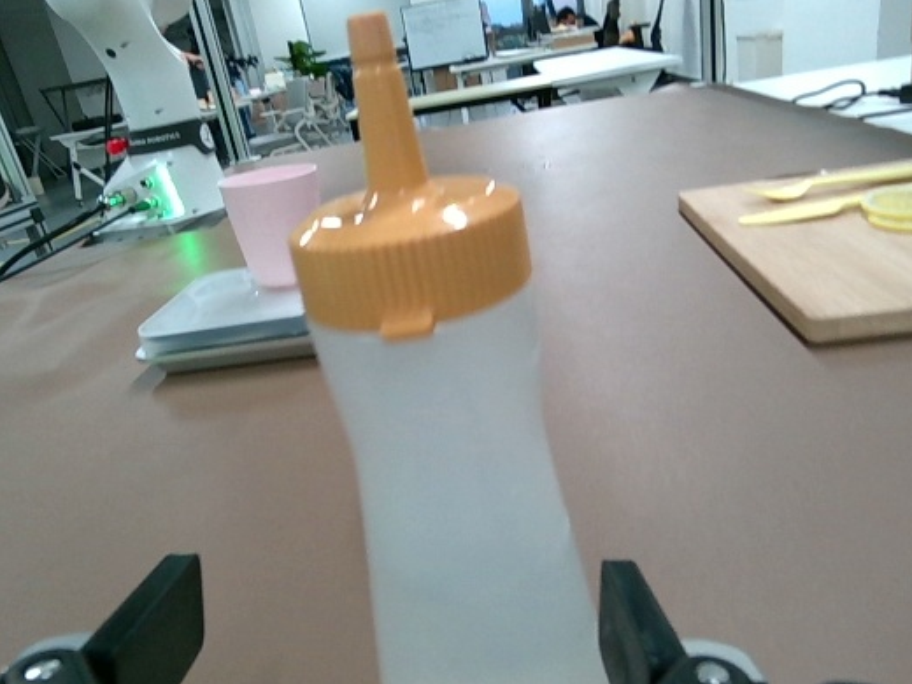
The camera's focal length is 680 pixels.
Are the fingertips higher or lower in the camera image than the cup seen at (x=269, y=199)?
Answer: lower
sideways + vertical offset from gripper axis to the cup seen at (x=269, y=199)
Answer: 11.7 centimetres left, 11.2 centimetres up
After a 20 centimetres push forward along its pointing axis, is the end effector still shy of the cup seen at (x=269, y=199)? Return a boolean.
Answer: true
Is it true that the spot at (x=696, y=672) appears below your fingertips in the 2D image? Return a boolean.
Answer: true
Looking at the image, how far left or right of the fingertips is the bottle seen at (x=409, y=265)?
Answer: 0.3 centimetres right
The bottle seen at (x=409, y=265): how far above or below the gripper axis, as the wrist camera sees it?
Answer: 7.5 centimetres up
